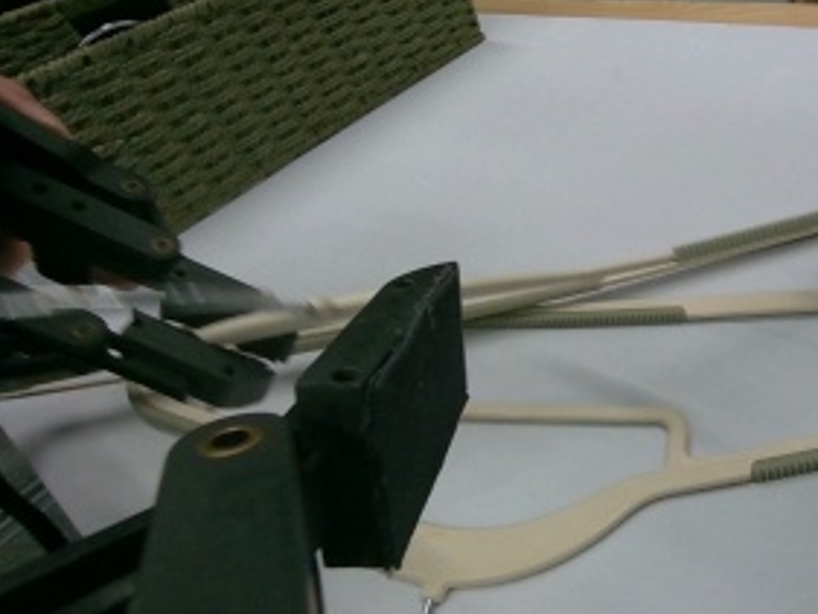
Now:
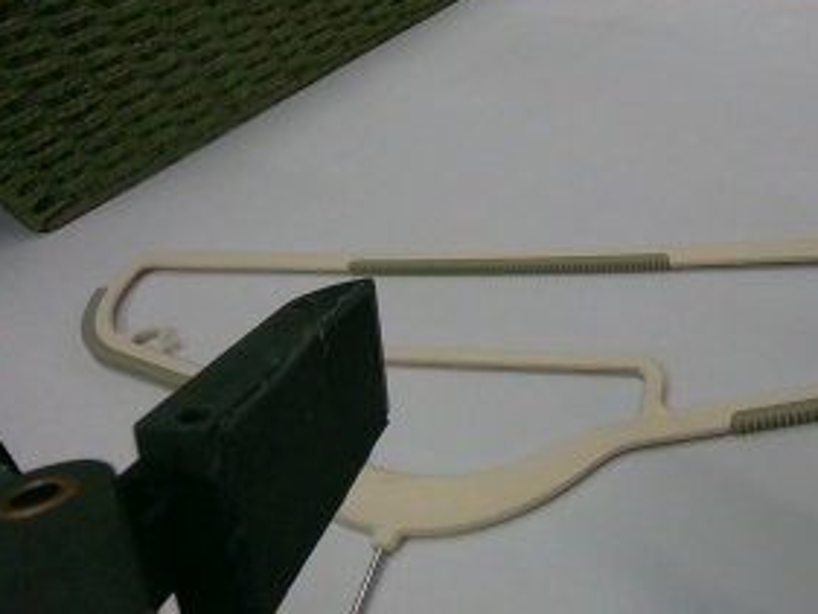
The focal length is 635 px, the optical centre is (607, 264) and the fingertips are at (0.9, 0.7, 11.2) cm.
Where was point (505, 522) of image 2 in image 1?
[544, 571]
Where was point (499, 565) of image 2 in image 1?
[541, 613]
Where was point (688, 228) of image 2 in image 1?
[702, 280]
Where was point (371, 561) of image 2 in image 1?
[422, 610]
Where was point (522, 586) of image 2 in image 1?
out of view
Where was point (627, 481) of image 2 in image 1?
[656, 529]
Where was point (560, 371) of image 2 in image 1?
[589, 422]
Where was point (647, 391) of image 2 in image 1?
[671, 441]
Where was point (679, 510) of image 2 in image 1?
[707, 557]
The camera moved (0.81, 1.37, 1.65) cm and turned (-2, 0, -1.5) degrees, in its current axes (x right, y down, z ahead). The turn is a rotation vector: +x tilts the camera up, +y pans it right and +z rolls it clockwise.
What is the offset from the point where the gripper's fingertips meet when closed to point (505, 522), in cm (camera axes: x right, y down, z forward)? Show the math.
Same point in image 1: (544, 571)
Lens distortion: small
With the camera's turn undone = (544, 571) rotated by (2, 0, 1.5) degrees = (537, 542)
Disparity in x = 537 - 505 = 32 px
Pixels from centre = 537 - 607 = -70 px
Depth = (focal length * move right - pixels from centre * move ahead) / disparity = (635 * 0.81 - (-70) * 1.65) / 32 = (514.35 - (-115.5)) / 32 = 629.85 / 32 = 19.7 cm
Right of the camera = (x - centre x) * depth / focal length = (505 - 607) * 19.7 / 635 = -3.2 cm
Down from the camera = (y - centre y) * depth / focal length = (522 - 264) * 19.7 / 635 = 8.0 cm
Offset = (right, down, depth) - fingertips = (-3.2, 8.0, 19.7) - (0.9, 0.7, 11.2) = (-4.1, 7.3, 8.5) cm
Would the fingertips close on that exact spot? no
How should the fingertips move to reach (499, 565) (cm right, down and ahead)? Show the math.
Same point in image 1: (541, 613)
Lens distortion: small
With the camera's turn undone = (541, 613) rotated by (2, 0, 1.5) degrees = (534, 583)
Disparity in x = 534 - 499 = 35 px
Pixels from centre = 534 - 607 = -73 px
Depth = (focal length * move right - pixels from centre * move ahead) / disparity = (635 * 0.81 - (-73) * 1.65) / 35 = (514.35 - (-120.45)) / 35 = 634.8 / 35 = 18.1 cm
Right of the camera = (x - centre x) * depth / focal length = (499 - 607) * 18.1 / 635 = -3.1 cm
Down from the camera = (y - centre y) * depth / focal length = (565 - 264) * 18.1 / 635 = 8.6 cm
Offset = (right, down, depth) - fingertips = (-3.1, 8.6, 18.1) - (0.9, 0.7, 11.2) = (-4.0, 7.9, 6.9) cm
Would the fingertips close on that exact spot? no
